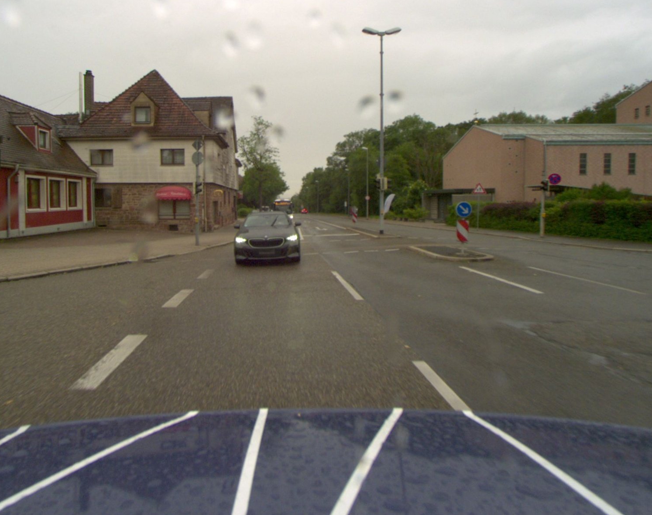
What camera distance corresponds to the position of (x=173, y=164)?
2385 centimetres

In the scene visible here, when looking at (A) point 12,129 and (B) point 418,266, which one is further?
(A) point 12,129

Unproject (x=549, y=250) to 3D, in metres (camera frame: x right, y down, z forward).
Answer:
(8.74, -0.41, 17.77)

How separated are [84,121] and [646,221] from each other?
3275cm

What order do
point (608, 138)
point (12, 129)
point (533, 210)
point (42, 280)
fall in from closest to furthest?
point (42, 280), point (12, 129), point (533, 210), point (608, 138)

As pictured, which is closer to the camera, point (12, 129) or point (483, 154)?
point (12, 129)

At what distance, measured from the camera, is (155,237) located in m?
20.0

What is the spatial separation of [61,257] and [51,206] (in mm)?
8983

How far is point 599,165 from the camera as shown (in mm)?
45797

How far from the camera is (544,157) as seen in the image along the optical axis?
44.8m

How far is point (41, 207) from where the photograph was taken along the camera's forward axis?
1797 cm

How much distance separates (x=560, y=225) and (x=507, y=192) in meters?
26.2

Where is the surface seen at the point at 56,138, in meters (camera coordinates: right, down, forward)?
(-16.58, -7.19, 21.40)

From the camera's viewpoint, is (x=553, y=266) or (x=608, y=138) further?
(x=608, y=138)

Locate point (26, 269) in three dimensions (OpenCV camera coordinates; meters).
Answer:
(-8.53, 0.39, 10.18)

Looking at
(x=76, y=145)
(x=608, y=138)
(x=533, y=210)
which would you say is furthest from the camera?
(x=608, y=138)

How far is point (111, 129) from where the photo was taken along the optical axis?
23067 mm

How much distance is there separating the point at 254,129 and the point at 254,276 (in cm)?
3797

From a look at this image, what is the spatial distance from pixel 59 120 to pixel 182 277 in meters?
22.6

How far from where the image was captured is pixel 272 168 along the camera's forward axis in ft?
142

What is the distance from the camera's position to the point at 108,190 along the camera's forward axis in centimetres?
2364

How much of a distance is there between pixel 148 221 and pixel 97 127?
23.2 feet

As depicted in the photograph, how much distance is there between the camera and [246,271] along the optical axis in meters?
10.6
